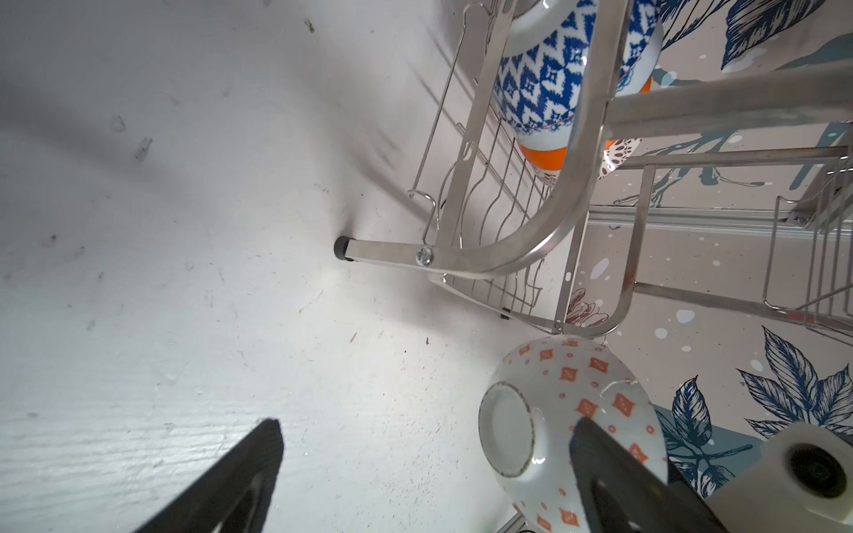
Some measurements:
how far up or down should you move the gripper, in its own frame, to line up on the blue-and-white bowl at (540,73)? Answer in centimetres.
10.1 centimetres up

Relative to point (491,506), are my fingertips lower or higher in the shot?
higher

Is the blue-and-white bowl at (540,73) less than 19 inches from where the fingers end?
yes

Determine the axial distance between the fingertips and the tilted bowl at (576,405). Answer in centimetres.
5.0 centimetres

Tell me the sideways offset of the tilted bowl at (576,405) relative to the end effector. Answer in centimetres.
8.4 centimetres to the right

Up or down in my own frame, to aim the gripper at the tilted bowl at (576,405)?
down

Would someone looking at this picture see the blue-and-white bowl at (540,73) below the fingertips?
no

